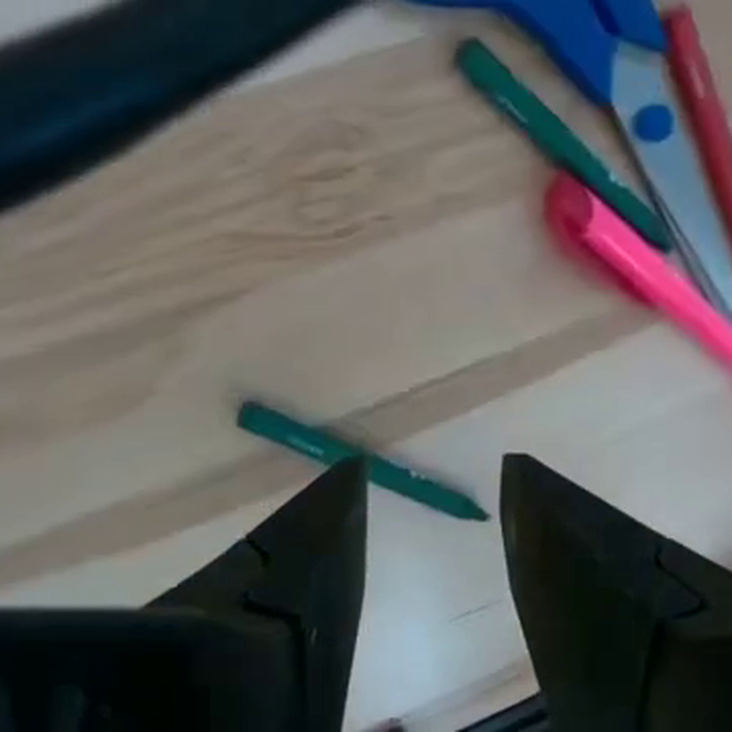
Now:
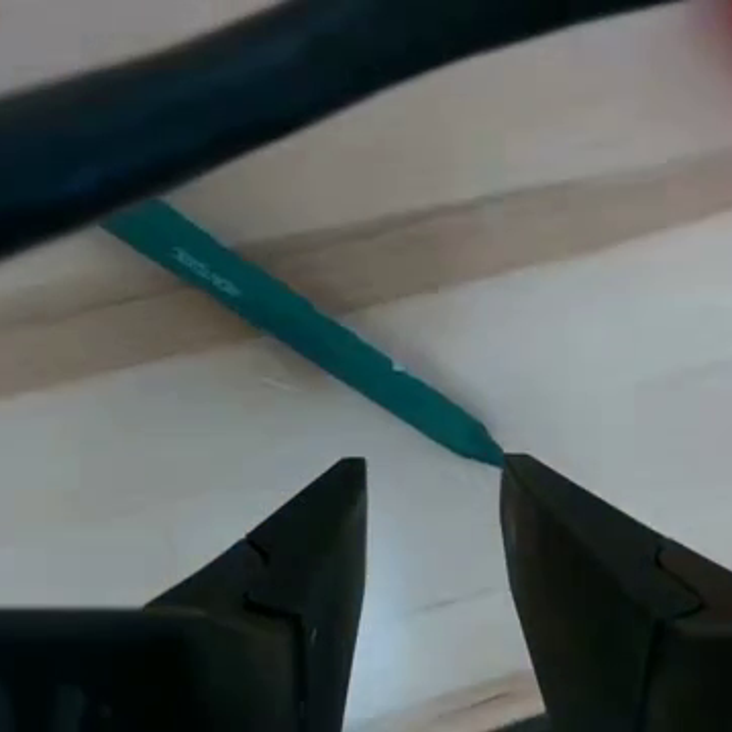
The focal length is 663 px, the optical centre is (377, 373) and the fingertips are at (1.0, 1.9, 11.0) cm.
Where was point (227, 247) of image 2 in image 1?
[310, 428]
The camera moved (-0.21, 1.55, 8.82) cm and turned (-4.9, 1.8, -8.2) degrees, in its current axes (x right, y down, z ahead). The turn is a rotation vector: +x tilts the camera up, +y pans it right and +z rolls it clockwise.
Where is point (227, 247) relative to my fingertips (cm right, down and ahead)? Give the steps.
Same point in image 1: (310, 428)
Lens distortion: small
Without the rotation = (310, 428) rotated by (4.9, -1.8, 8.2) degrees = (286, 360)
Parallax in y = 360 - 247 = 113 px
Pixels from centre = 360 - 373 = -13 px
Depth = (focal length * move down - pixels from centre * move ahead) / parallax = (663 * 1.55 - (-13) * 8.82) / 113 = (1027.65 - (-114.66)) / 113 = 1142.31 / 113 = 10.1 cm
Right of the camera = (x - centre x) * depth / focal length = (227 - 377) * 10.1 / 663 = -2.3 cm
Down from the camera = (y - centre y) * depth / focal length = (247 - 373) * 10.1 / 663 = -1.9 cm
From the fingertips = (right, down, depth) - fingertips = (-2.3, -1.9, 10.1) - (1.0, 1.9, 11.0) = (-3.3, -3.8, -0.9) cm
Between the fingers? no
